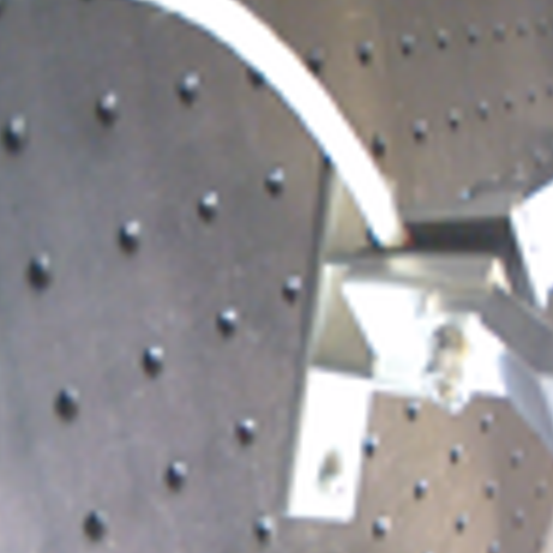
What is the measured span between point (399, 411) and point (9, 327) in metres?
0.142

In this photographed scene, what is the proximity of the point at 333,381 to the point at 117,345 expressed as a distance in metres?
0.073

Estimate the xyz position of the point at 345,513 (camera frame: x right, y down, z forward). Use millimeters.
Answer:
(23, 59, 202)

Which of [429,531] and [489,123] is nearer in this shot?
[429,531]

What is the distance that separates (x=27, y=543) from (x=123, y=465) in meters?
0.029

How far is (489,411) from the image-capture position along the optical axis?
0.877ft

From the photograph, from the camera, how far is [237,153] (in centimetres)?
17.6

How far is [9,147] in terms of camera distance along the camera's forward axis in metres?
0.136

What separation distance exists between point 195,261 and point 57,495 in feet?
0.191

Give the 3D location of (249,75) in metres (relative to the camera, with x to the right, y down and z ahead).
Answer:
(-0.008, -0.045, 0.183)

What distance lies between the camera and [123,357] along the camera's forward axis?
0.153m

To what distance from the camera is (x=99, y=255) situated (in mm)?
149

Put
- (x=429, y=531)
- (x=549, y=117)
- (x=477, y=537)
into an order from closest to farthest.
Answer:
(x=429, y=531) → (x=477, y=537) → (x=549, y=117)

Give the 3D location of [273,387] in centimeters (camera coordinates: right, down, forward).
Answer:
(-0.1, 2.5, 18.5)

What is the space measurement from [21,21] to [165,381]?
0.077 meters

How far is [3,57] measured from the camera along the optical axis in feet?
0.433

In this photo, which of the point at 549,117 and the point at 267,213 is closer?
the point at 267,213

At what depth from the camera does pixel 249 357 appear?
7.05 inches

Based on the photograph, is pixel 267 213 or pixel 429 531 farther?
pixel 429 531

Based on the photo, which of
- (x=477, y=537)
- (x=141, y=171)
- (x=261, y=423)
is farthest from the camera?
(x=477, y=537)

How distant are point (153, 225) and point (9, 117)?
43 millimetres

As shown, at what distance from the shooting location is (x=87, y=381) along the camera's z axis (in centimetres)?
14.7

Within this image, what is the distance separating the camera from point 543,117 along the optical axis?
0.304 meters
